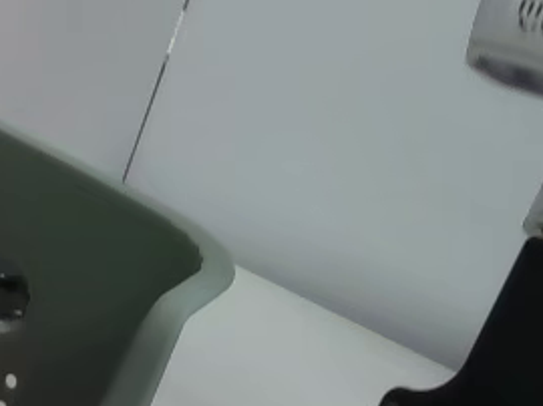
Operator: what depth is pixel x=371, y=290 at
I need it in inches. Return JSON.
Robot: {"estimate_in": 37.2}
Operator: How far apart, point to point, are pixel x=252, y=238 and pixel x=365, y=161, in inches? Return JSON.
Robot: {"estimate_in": 4.4}
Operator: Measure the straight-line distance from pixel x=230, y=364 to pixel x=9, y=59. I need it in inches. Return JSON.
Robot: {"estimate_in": 9.2}
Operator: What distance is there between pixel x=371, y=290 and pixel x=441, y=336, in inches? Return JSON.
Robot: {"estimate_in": 2.5}
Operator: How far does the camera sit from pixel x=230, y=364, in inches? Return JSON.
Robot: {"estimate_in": 30.6}
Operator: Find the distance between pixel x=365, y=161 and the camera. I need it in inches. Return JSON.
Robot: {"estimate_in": 36.3}
